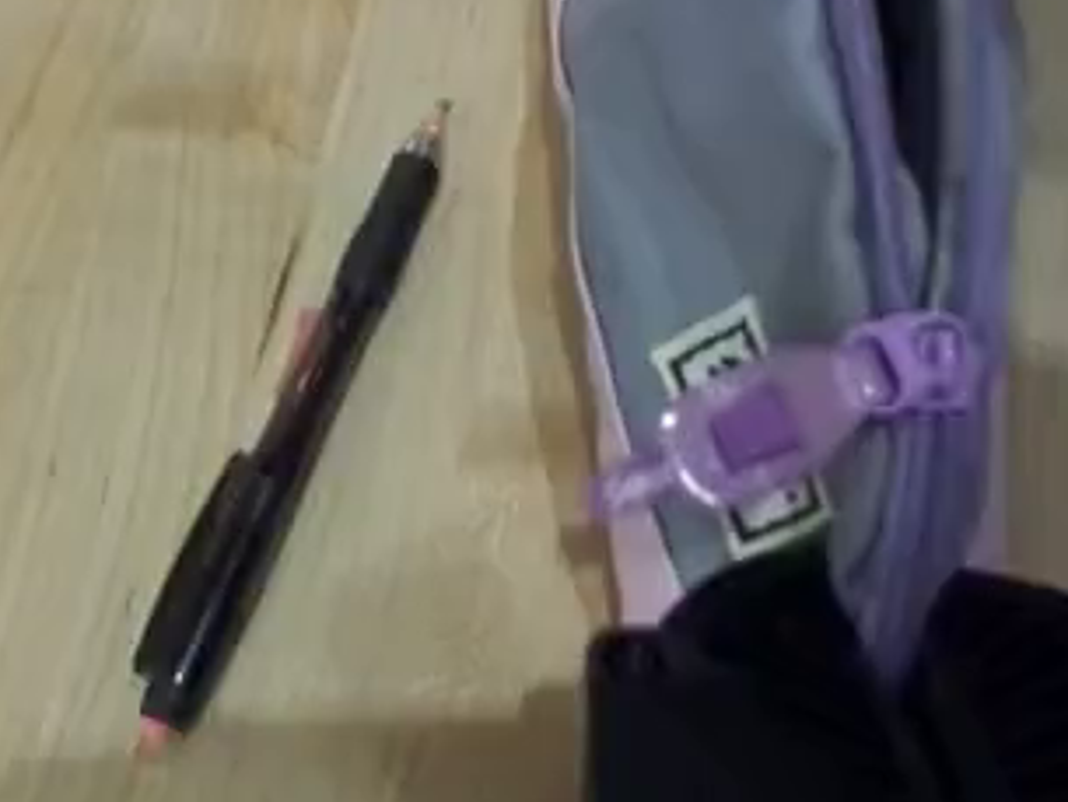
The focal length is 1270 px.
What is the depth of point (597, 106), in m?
0.215
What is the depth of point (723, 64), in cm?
19.3
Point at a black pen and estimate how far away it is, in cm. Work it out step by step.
Pixel: (288, 439)
Edges: (148, 726), (434, 113)
Apparent size = √((434 - 148)² + (726 - 113)²) = 676 px
True size ≈ 14.3 cm
Distance = focal length × true size / apparent size = 1270 × 14.3 / 676 = 26.9 cm
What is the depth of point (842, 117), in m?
0.179
